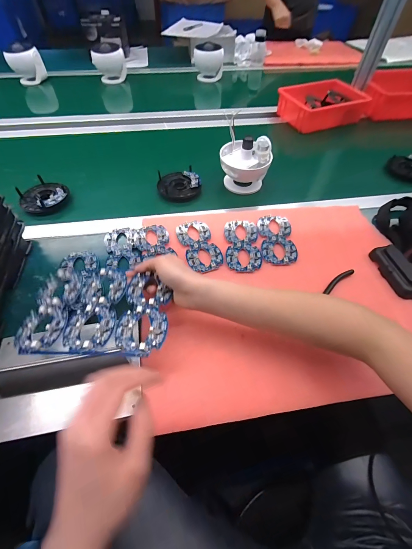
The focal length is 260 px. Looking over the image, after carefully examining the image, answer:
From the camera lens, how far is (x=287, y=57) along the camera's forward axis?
129.2 cm

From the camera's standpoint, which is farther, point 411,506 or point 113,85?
point 113,85

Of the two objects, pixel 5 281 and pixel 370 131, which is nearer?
pixel 5 281

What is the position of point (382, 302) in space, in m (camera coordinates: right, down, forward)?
(0.304, 0.049, 0.447)

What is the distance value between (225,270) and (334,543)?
1.520ft

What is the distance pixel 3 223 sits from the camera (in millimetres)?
454

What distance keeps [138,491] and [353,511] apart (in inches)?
17.52

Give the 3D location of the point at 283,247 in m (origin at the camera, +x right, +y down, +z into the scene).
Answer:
(0.150, -0.052, 0.501)

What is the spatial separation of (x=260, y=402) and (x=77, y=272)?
37.4cm

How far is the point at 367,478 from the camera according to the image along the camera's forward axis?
452 millimetres

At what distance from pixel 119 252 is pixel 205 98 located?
3.319ft

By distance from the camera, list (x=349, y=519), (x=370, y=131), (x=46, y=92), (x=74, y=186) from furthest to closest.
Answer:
1. (x=46, y=92)
2. (x=370, y=131)
3. (x=74, y=186)
4. (x=349, y=519)

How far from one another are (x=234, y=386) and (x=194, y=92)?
1.248 metres

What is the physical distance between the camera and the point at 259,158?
1.947 ft

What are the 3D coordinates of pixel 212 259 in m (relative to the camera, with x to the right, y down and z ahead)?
(0.012, -0.028, 0.479)

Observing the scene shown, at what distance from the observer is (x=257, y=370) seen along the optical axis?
0.378 metres

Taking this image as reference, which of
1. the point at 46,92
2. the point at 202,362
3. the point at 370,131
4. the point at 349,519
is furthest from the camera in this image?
the point at 46,92

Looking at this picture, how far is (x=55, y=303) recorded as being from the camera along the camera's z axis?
0.371m

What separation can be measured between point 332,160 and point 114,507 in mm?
1238

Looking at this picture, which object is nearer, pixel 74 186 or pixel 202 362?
pixel 202 362

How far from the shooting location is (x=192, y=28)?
1186 millimetres

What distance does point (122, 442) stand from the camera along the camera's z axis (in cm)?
21.0

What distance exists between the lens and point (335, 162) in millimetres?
1062
